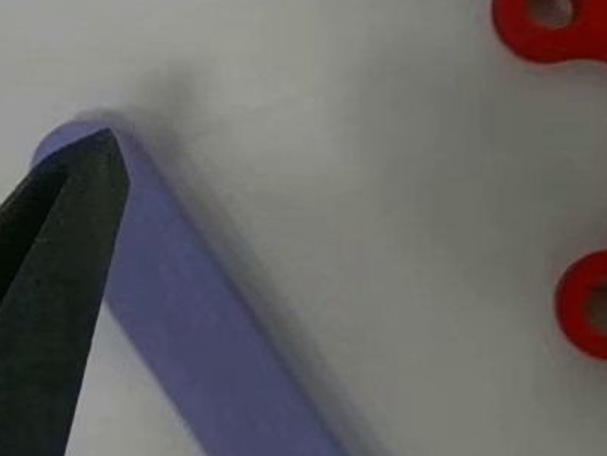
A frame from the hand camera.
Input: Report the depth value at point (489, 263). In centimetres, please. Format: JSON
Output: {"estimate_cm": 16.0}
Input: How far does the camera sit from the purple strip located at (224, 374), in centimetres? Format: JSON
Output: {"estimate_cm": 16.0}
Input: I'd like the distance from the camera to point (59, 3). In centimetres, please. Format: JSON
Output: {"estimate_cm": 17.5}
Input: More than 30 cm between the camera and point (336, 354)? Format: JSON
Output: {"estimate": false}
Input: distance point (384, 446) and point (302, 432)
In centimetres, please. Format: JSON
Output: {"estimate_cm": 1.5}
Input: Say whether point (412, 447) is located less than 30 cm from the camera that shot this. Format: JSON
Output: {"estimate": true}
